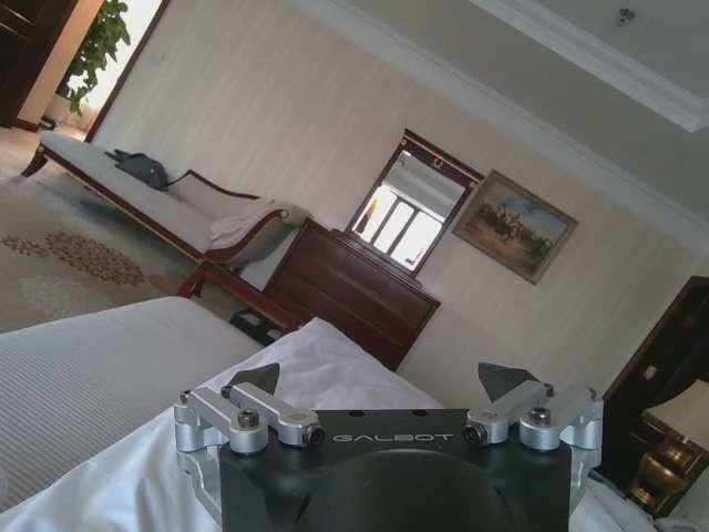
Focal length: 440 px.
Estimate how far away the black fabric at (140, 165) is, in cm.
369.2
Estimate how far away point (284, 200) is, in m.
3.688
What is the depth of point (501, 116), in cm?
347.8
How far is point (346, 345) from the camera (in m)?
1.628
